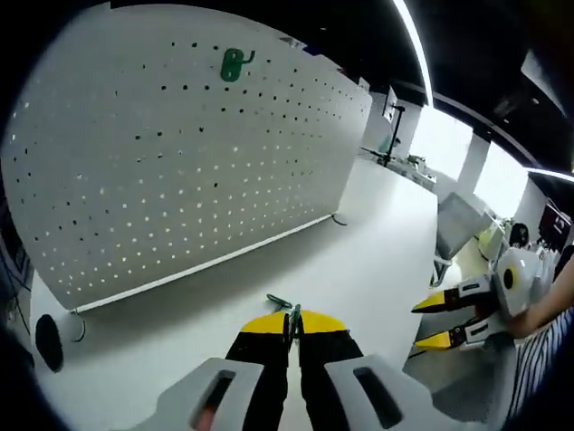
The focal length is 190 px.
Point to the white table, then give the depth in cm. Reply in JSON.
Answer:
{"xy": [360, 244], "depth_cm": 47.5}

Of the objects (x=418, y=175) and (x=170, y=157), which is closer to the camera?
(x=170, y=157)

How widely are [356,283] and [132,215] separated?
39.4 centimetres

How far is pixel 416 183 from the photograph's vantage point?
2.68 meters

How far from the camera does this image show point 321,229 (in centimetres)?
49.6

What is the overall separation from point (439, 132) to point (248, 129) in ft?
19.08

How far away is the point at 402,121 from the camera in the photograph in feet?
13.86

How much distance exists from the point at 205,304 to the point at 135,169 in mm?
211

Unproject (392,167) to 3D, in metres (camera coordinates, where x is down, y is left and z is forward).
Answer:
(-0.845, -1.802, 2.865)

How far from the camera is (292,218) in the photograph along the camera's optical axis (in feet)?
1.41

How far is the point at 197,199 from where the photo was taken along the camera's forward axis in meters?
0.24

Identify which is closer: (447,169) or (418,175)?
(418,175)

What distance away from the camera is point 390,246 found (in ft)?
1.62

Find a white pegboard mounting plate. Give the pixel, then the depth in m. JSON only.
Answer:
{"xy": [161, 180], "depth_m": 0.189}

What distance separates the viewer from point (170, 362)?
0.15 m

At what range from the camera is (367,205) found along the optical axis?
0.71m

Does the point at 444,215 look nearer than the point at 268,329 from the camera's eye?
No

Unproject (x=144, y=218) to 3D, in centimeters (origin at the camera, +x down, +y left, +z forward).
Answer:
(0.2, 17.8, 19.1)

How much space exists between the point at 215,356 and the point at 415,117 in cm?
603.7

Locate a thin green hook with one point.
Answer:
(294, 318)
